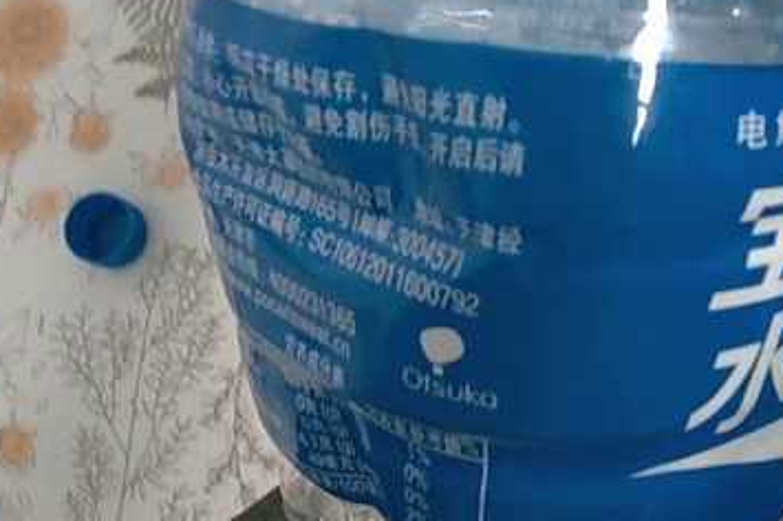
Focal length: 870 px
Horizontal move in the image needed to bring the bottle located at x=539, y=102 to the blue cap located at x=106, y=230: left.
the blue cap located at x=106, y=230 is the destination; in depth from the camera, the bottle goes farther
